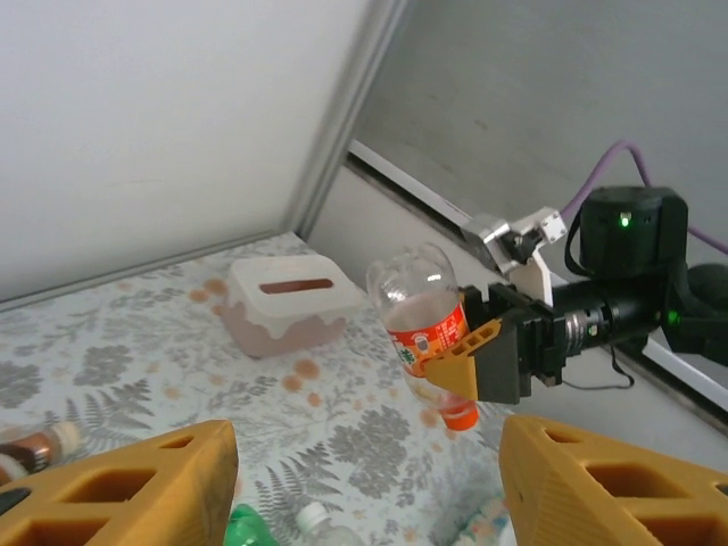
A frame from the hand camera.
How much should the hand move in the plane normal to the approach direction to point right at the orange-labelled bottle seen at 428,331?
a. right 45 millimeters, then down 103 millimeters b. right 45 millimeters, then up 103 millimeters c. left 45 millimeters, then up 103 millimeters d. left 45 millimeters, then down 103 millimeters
a
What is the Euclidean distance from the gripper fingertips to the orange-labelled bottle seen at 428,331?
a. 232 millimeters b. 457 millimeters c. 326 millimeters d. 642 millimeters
a
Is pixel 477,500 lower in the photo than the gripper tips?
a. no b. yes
b
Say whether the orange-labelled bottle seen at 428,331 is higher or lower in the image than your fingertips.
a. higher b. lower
a
